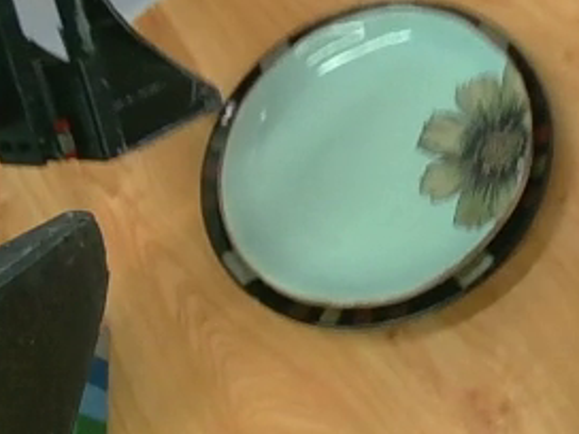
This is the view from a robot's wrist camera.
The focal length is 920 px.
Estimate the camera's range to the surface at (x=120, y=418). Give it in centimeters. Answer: 58.2 cm
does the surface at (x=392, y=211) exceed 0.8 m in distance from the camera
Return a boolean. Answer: False
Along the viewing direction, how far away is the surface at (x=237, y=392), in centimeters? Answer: 55.7 cm
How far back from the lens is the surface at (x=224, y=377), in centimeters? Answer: 56.5 cm
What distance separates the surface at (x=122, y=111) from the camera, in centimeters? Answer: 45.0 cm
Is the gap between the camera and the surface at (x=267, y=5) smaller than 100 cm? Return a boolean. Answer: True
